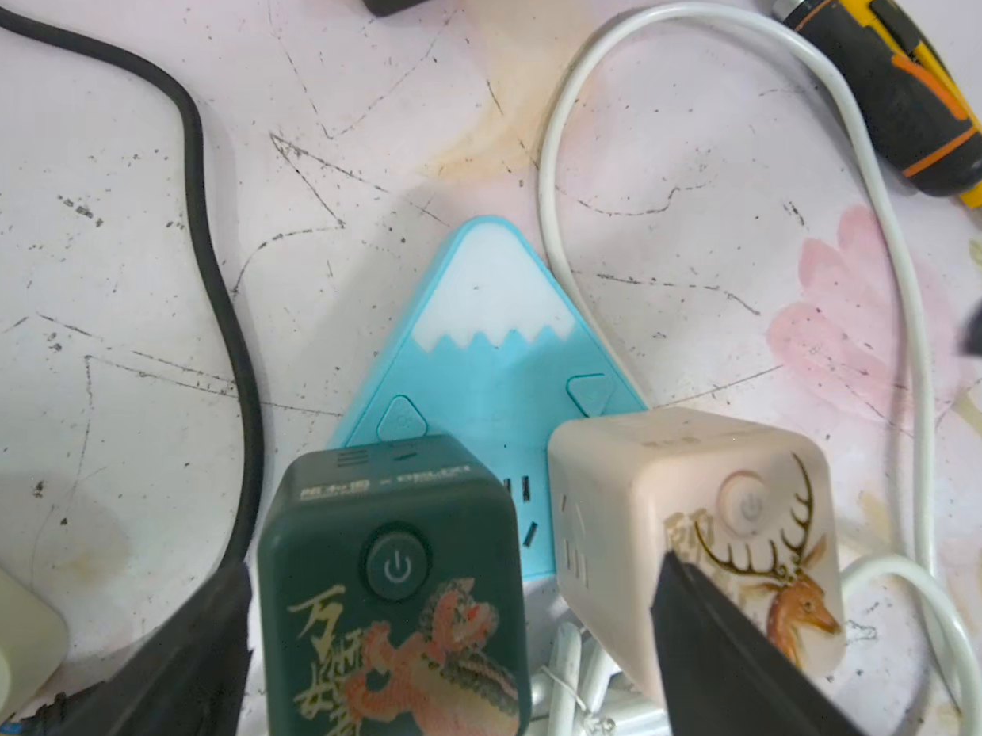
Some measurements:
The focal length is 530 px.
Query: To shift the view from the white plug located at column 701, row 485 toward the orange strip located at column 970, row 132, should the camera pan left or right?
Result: Right.
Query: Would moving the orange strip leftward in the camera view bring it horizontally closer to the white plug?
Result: Yes.
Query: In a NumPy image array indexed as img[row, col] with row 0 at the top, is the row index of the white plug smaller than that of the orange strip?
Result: No.
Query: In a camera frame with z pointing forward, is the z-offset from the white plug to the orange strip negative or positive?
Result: Positive.
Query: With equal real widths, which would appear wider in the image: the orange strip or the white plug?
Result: The white plug.
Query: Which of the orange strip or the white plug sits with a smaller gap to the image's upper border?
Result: The orange strip.
